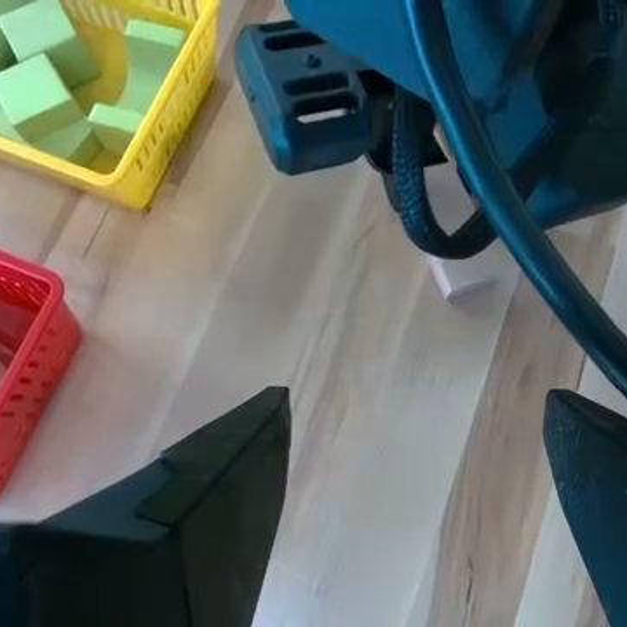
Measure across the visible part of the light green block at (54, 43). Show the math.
Actual size ≈ 2.9 cm
Edge pixels: (22, 60), (76, 32)
Size in pixels = sqrt((76 - 22)^2 + (60 - 32)^2) = 61 px
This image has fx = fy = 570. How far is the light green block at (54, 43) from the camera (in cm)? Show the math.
Distance from the camera = focal length * actual size / size in pixels = 570 * 2.9 / 61 = 27.1 cm
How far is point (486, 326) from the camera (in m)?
0.280
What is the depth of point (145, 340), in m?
0.270
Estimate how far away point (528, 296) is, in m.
0.285
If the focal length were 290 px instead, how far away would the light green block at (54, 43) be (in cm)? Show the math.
Distance from the camera = focal length * actual size / size in pixels = 290 * 2.9 / 61 = 13.8 cm
